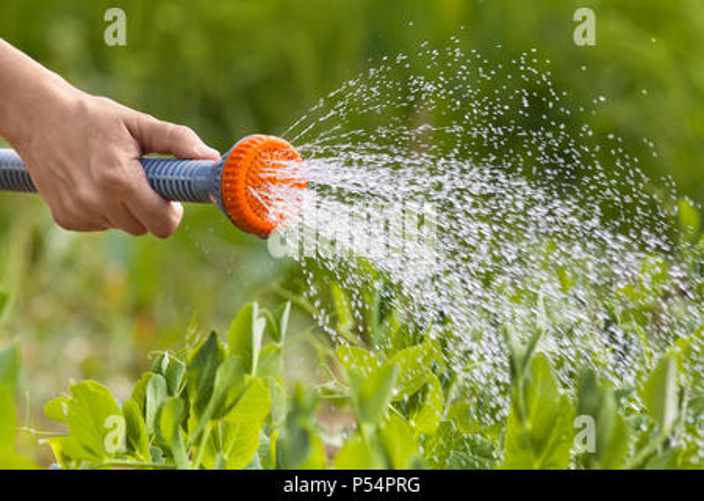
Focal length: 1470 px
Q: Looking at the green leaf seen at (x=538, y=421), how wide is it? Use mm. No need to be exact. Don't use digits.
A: thirty-four millimetres
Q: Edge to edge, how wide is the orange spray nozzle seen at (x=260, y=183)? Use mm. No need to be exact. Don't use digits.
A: seventy-one millimetres
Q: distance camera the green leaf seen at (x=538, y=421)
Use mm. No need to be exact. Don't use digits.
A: seven hundred seventy-five millimetres
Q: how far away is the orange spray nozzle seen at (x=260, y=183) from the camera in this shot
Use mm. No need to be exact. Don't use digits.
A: one thousand sixty-eight millimetres
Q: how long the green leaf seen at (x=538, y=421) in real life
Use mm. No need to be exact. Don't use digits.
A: sixty millimetres
